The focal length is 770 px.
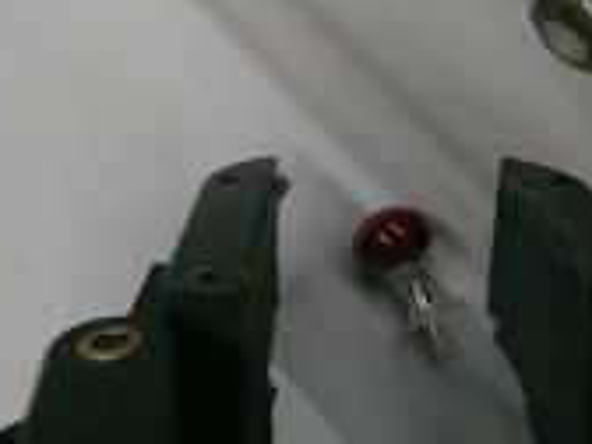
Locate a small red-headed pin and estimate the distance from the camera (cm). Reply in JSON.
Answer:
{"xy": [399, 251], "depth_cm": 10.6}

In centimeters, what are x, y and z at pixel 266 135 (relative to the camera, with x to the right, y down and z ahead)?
(-0.5, -1.4, 11.9)

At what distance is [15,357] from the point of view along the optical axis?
11.4cm

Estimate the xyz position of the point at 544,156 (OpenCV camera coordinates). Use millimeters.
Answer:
(37, -10, 114)

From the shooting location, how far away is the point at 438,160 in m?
0.116

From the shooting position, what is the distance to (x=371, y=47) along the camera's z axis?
0.121m

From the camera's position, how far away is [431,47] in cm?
12.0

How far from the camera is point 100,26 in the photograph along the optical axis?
12.5cm

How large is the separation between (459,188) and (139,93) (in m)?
0.053

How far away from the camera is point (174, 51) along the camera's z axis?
4.86 inches

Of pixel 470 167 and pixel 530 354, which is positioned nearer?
pixel 530 354

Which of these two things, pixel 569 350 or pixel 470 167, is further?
pixel 470 167

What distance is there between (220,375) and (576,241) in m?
0.035

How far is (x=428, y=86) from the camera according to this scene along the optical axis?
118 mm

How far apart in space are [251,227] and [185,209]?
42 millimetres

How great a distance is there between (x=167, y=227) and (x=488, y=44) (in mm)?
58

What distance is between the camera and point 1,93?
0.407 feet
